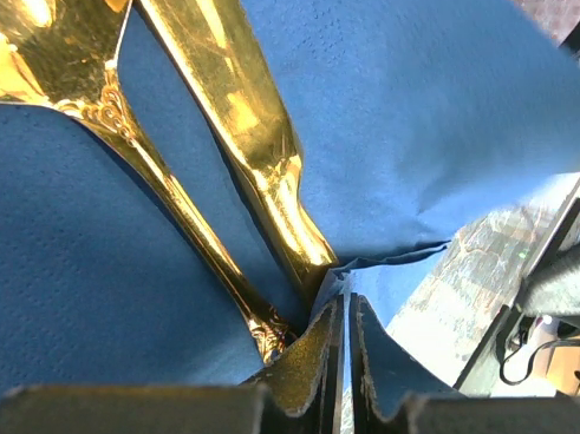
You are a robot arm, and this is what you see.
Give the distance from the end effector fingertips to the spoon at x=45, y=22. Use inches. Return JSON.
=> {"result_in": 4.2}
